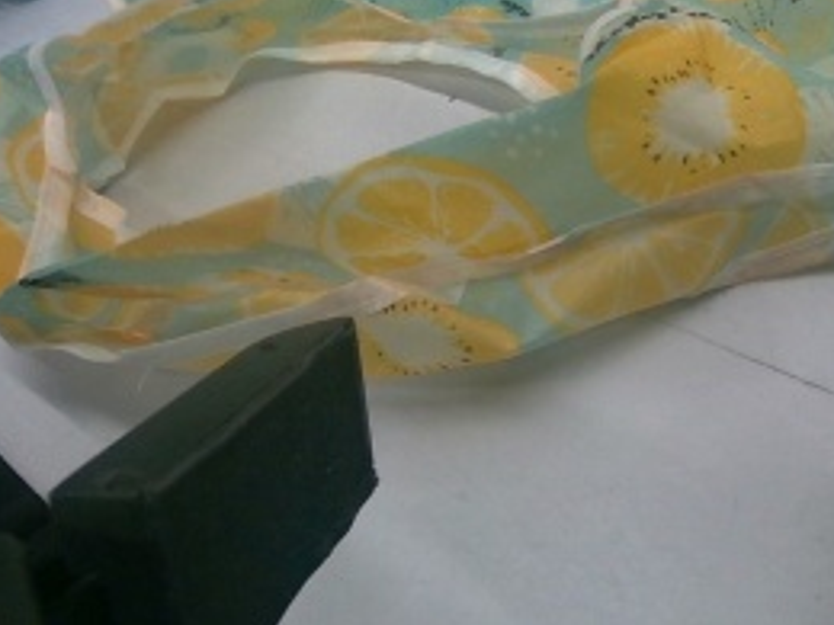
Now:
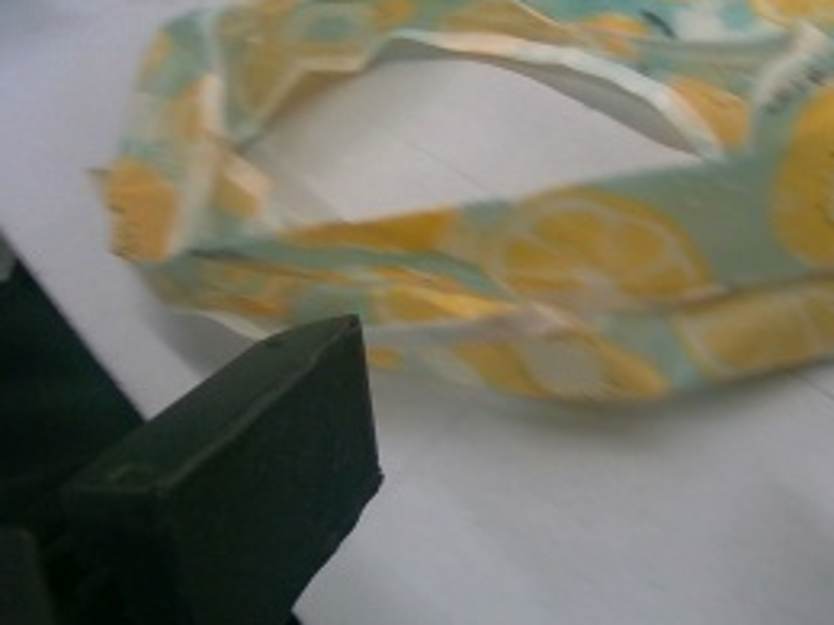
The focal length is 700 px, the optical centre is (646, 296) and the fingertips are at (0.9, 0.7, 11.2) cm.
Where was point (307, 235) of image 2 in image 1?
[135, 243]
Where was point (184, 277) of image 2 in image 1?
[31, 313]
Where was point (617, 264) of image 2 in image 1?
[453, 229]
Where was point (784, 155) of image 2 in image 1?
[595, 95]
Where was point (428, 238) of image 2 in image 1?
[260, 230]
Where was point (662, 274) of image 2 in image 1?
[498, 232]
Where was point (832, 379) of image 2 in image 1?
[694, 319]
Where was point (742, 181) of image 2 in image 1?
[557, 126]
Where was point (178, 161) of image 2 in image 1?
[23, 202]
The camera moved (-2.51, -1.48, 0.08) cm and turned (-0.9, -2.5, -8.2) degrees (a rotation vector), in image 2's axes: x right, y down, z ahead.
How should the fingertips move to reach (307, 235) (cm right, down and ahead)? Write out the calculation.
In image 1: (135, 243)
Lens distortion: small
Without the rotation = (135, 243) rotated by (0.9, 2.5, 8.2) degrees = (192, 165)
Disparity in x = 192 - 307 = -115 px
Pixels from centre = 192 - 646 = -454 px
Depth = (focal length × move right - pixels from centre × move ahead) / disparity = (700 × (-2.51) - (-454) × 0.08) / (-115) = (-1757 - (-36.32)) / (-115) = -1720.68 / (-115) = 15.0 cm
Right of the camera = (x - centre x) × depth / focal length = (307 - 646) × 15.0 / 700 = -7.3 cm
Down from the camera = (y - centre y) × depth / focal length = (235 - 296) × 15.0 / 700 = -1.3 cm
From the fingertips = (right, down, depth) - fingertips = (-7.3, -1.3, 15.0) - (0.9, 0.7, 11.2) = (-8.2, -2.0, 3.8) cm
Between the fingers? no
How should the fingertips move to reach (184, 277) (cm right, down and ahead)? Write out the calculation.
In image 1: (31, 313)
Lens distortion: small
Without the rotation = (31, 313) rotated by (0.9, 2.5, 8.2) degrees = (87, 219)
Disparity in x = 87 - 184 = -97 px
Pixels from centre = 87 - 646 = -559 px
Depth = (focal length × move right - pixels from centre × move ahead) / disparity = (700 × (-2.51) - (-559) × 0.08) / (-97) = (-1757 - (-44.72)) / (-97) = -1712.28 / (-97) = 17.7 cm
Right of the camera = (x - centre x) × depth / focal length = (184 - 646) × 17.7 / 700 = -11.7 cm
Down from the camera = (y - centre y) × depth / focal length = (277 - 296) × 17.7 / 700 = -0.5 cm
From the fingertips = (right, down, depth) - fingertips = (-11.7, -0.5, 17.7) - (0.9, 0.7, 11.2) = (-12.6, -1.2, 6.5) cm
Between the fingers? no
